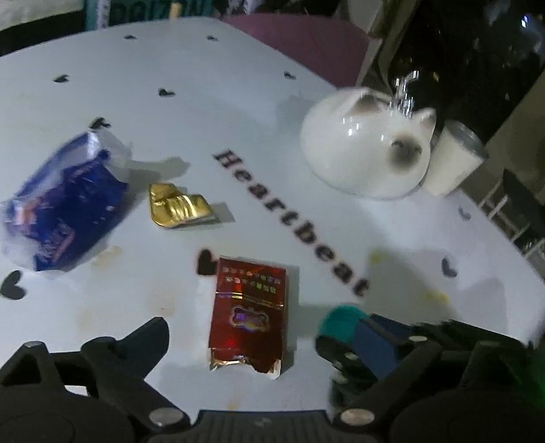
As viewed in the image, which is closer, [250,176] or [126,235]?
[126,235]

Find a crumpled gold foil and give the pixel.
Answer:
(178,206)

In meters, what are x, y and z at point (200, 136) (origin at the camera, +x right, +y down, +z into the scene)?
(-0.086, -0.103, 0.375)

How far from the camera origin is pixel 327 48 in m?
1.007

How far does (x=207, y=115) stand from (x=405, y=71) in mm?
2420

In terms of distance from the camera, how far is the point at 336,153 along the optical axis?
352 millimetres

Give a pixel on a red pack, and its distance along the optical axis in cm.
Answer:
(248, 314), 21.7 cm

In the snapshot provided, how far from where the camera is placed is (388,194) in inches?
15.20

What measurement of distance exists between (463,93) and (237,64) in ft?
7.355

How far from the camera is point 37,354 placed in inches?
2.86

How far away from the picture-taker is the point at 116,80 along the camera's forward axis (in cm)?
41.3

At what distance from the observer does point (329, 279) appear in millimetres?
294

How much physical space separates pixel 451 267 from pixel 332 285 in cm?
18.7

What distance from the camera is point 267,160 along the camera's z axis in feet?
1.244

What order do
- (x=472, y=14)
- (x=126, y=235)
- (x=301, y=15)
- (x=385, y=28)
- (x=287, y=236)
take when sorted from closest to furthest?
(x=126, y=235) < (x=287, y=236) < (x=301, y=15) < (x=472, y=14) < (x=385, y=28)

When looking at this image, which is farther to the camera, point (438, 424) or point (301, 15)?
point (301, 15)

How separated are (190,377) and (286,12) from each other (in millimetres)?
1068

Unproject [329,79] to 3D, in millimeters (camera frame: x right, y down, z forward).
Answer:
(213, -532, 1121)

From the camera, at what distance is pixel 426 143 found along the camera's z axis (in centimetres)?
36.1

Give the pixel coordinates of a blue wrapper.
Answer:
(67,208)
